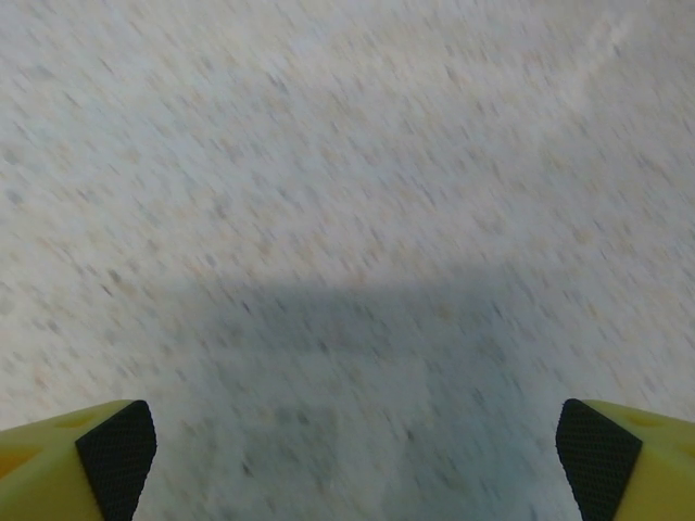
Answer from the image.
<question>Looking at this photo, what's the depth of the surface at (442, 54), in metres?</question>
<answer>0.215</answer>
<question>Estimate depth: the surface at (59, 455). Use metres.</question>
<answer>0.066</answer>
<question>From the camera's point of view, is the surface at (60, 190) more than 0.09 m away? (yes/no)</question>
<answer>Yes.</answer>
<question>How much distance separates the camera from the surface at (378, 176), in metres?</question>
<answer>0.181</answer>
